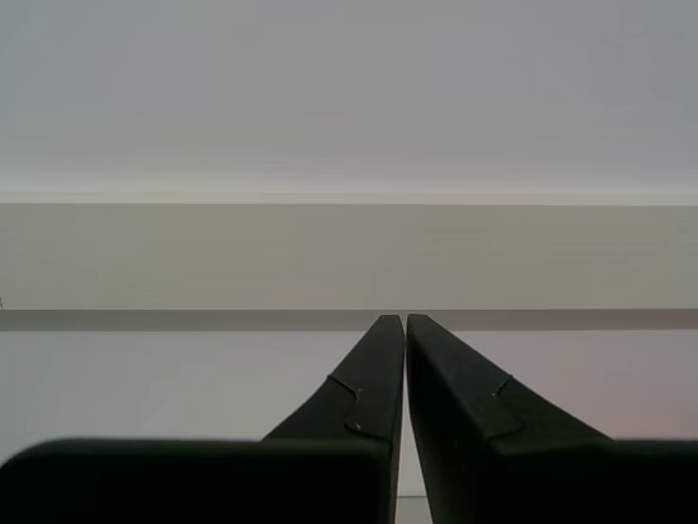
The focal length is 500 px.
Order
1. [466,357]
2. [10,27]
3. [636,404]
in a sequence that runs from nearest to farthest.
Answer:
[466,357]
[10,27]
[636,404]

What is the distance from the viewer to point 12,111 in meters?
0.384

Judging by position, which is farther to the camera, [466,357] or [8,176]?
[8,176]

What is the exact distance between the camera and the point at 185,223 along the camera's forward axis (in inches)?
16.03

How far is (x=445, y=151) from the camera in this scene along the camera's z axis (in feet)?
1.323

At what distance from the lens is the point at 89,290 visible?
1.403 ft

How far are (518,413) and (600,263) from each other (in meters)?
0.414

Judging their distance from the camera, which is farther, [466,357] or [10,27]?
[10,27]

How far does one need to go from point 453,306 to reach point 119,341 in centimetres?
30.6

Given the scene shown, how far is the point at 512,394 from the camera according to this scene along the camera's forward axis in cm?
6.8

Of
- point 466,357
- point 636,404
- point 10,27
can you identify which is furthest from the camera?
point 636,404

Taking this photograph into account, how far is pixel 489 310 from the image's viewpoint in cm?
44.3

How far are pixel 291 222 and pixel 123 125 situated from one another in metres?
0.152

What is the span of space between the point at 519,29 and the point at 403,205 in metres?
0.160

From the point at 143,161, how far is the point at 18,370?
243 mm

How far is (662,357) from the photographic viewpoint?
1.514 feet

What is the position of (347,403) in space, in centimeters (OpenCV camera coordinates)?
(0.0, 1.9, 6.6)

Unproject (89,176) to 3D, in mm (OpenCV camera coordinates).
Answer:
(-211, -70, 404)

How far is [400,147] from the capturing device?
402 millimetres

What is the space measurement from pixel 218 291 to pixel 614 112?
1.180ft

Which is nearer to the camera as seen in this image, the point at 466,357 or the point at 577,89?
the point at 466,357

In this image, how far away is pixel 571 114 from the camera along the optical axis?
0.394 metres

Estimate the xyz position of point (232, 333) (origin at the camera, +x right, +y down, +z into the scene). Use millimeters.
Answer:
(-106, 65, 460)
